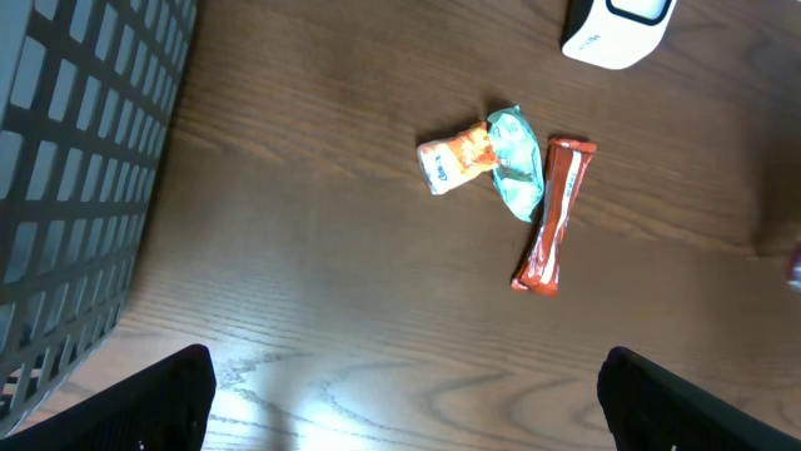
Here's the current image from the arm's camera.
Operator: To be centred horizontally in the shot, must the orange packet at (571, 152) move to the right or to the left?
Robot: left
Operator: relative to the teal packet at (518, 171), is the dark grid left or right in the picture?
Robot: left
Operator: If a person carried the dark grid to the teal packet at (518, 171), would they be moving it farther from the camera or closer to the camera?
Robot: farther
